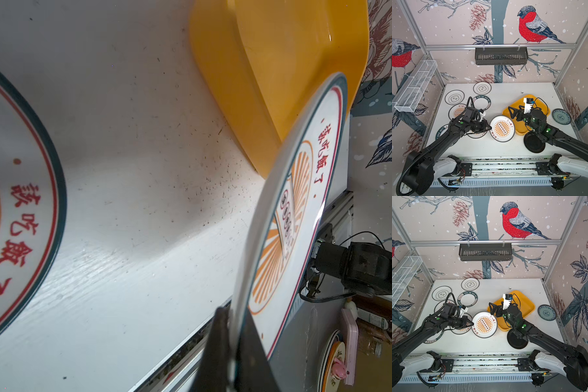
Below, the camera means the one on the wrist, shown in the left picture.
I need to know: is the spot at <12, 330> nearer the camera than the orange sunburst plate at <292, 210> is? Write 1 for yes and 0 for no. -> 0
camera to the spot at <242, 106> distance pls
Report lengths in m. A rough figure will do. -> 0.20 meters
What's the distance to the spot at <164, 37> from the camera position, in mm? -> 199 millimeters
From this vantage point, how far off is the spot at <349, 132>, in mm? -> 602 millimeters
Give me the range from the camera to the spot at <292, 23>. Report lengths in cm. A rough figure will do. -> 31 centimeters
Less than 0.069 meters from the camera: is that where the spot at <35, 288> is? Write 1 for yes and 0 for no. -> 0
